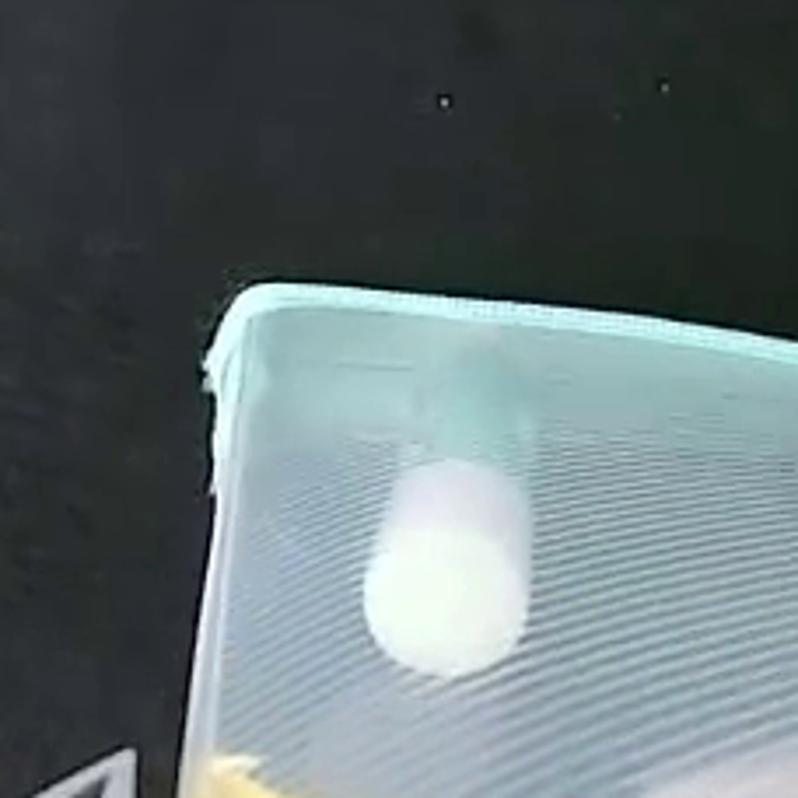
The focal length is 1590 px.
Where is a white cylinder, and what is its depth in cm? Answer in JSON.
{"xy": [442, 572], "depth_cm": 21.0}
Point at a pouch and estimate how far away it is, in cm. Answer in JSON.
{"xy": [736, 673], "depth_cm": 20.1}
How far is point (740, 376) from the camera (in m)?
0.232
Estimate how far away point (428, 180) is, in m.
0.244
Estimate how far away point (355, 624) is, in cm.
20.6
